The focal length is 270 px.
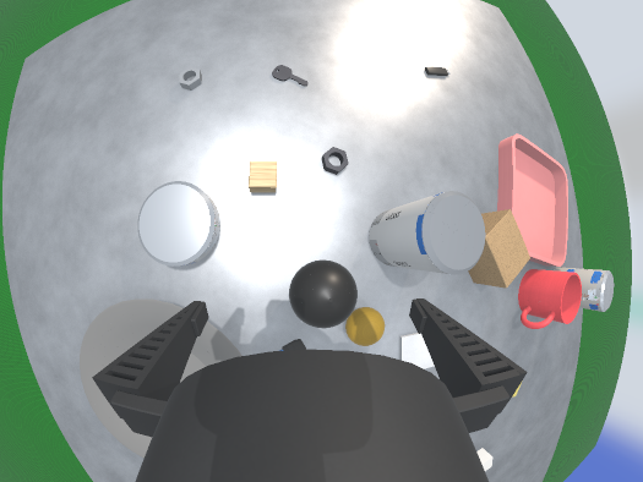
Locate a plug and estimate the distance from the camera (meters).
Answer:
(294, 345), 0.280 meters

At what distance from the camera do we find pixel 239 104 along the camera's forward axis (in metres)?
0.284

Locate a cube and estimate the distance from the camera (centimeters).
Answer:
(262, 176), 26.0 centimeters

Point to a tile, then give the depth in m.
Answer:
(415, 351), 0.310 m

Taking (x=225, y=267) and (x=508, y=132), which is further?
(x=508, y=132)

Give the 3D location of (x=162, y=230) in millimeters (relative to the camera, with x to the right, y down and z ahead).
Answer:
(-154, -12, 233)

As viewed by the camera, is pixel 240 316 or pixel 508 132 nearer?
pixel 240 316

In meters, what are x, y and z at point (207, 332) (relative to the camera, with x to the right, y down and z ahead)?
(-0.117, 0.093, 0.253)

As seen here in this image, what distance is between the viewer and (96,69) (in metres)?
0.245

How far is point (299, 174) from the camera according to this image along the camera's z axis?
295 millimetres

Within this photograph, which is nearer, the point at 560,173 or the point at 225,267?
the point at 225,267

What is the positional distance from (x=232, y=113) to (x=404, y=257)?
0.806 feet

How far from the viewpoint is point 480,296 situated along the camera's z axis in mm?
336

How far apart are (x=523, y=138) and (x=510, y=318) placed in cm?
28.4

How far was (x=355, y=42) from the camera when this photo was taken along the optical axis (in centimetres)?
31.5

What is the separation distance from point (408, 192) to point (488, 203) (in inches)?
5.41

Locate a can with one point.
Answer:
(430, 234)

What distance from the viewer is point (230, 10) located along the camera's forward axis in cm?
28.4

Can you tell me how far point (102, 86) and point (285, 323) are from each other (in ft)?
1.339

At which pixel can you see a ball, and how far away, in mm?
(322, 294), 229 mm

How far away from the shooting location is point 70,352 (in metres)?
0.231

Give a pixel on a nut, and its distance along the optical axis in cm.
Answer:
[338,155], 29.8 cm

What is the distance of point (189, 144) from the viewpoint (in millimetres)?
273
